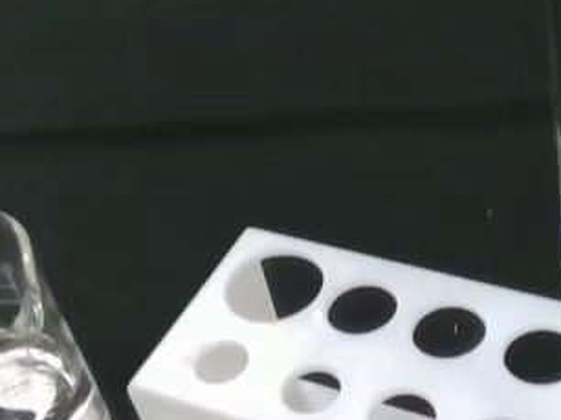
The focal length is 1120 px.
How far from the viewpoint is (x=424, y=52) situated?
23.09 inches

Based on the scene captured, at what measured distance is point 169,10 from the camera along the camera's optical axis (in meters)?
0.67

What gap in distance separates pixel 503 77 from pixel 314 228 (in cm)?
13.4

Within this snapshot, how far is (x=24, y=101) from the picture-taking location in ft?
2.04

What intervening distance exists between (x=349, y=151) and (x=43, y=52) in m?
0.21

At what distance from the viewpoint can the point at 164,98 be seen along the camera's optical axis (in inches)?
23.55

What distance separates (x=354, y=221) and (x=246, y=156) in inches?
3.00

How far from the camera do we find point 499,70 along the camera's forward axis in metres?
0.56

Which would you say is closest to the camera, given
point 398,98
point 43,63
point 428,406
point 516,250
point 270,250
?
point 428,406

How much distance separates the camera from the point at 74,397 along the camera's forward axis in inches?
15.92

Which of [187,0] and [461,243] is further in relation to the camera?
[187,0]

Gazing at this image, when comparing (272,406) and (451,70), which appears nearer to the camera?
(272,406)

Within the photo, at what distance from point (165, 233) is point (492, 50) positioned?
19.6cm

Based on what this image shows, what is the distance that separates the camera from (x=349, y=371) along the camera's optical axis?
32.3cm

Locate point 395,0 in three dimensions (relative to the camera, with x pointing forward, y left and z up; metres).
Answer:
(0.628, -0.065, 0.119)

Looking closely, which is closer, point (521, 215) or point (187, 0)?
point (521, 215)

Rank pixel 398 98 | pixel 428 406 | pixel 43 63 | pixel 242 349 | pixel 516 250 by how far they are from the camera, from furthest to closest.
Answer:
pixel 43 63 → pixel 398 98 → pixel 516 250 → pixel 242 349 → pixel 428 406

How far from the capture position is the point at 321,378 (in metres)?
0.33

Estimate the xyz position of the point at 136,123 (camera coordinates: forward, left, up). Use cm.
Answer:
(58.6, 7.4, 4.5)

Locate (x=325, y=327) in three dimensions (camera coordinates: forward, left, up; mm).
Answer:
(338, -14, -35)

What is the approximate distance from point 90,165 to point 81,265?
70 mm

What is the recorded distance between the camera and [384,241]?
48.8 cm

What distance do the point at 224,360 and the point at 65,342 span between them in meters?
0.07
